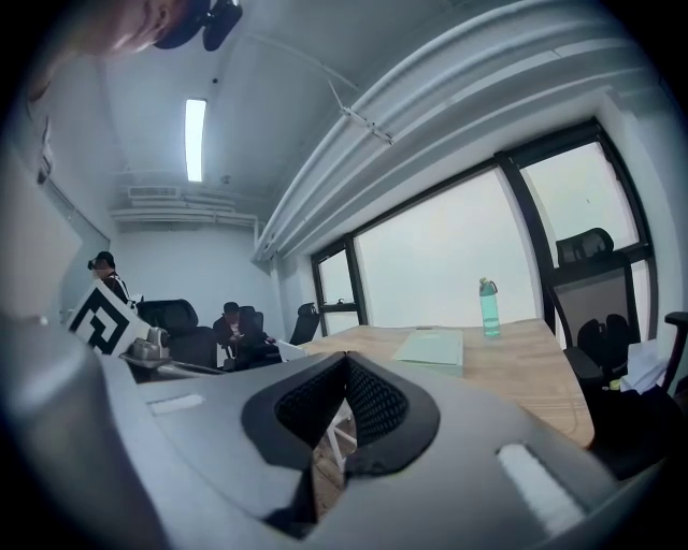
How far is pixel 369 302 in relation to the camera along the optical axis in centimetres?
182.1

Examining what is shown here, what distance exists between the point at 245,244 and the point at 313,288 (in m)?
1.70

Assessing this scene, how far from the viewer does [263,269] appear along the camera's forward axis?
3.00m

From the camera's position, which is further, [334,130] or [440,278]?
[440,278]

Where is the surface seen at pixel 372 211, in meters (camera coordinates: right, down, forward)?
(0.249, -0.576, 1.464)

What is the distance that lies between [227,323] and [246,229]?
2099mm

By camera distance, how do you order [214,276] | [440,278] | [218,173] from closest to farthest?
[440,278] < [218,173] < [214,276]

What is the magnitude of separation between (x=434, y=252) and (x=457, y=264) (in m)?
0.21

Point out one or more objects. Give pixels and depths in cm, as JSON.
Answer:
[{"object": "folder", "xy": [432, 348], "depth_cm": 51.9}]

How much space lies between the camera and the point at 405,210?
4.574ft

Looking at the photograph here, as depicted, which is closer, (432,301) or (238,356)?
(432,301)

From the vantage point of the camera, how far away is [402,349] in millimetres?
583

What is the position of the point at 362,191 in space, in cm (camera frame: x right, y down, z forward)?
(15.1, -72.5, 136.9)

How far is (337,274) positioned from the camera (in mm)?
2235

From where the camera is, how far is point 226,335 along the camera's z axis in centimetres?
152.0

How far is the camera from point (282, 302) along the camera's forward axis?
2730 mm

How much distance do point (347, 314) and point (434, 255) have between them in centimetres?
130.5

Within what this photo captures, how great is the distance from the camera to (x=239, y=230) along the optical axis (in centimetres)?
281.8
